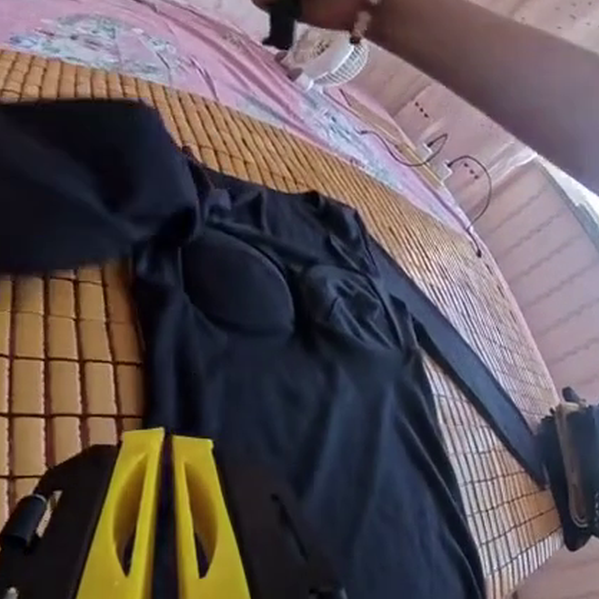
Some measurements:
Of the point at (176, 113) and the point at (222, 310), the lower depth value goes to the point at (222, 310).
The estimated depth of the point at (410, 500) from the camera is 38.6 centimeters.
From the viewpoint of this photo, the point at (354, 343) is 44.8 centimeters away.
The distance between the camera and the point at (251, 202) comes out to 51.6 centimeters.
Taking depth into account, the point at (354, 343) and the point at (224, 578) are 39.2 centimeters apart.
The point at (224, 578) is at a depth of 6.3 centimeters.
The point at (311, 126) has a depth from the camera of 89.3 centimeters.
